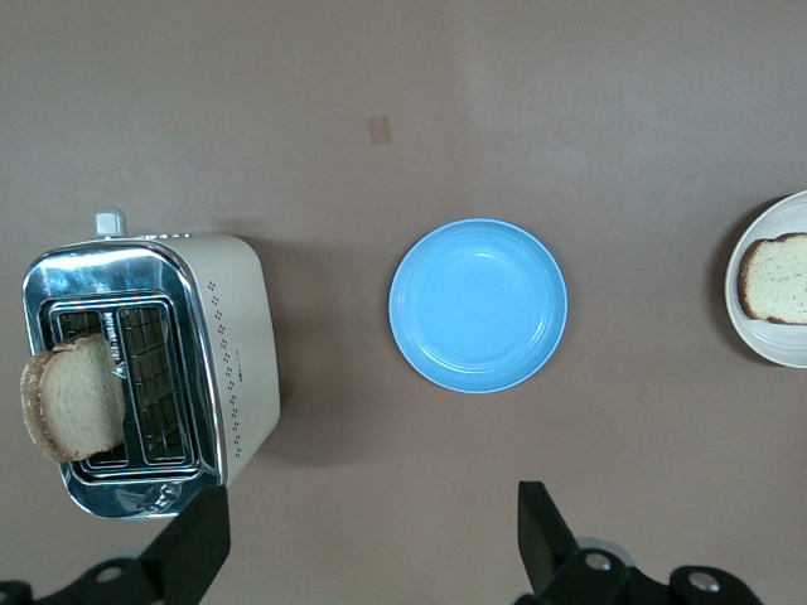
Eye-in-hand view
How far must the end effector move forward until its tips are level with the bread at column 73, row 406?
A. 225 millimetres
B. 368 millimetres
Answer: A
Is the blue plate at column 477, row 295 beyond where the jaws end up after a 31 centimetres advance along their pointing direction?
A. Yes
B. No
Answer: A
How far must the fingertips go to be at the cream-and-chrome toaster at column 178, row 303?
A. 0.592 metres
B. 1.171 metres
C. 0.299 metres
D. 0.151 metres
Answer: C
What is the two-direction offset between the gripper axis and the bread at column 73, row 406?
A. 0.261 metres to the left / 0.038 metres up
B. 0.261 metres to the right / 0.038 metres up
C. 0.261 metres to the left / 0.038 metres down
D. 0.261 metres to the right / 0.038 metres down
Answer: C
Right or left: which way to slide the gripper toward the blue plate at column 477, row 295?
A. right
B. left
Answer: A
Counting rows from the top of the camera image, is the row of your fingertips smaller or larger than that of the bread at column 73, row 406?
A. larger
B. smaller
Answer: A
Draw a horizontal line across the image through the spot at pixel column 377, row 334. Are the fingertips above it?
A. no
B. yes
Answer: A
